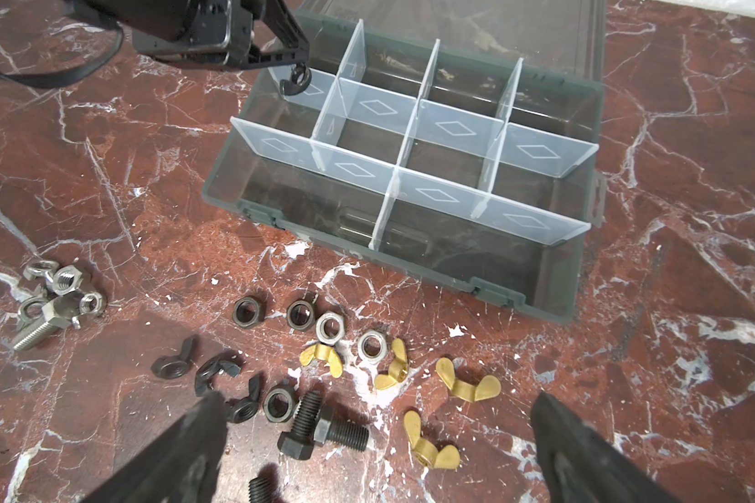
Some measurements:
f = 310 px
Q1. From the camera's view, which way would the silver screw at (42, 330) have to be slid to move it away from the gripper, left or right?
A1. left

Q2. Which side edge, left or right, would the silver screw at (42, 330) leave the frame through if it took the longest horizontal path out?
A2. right

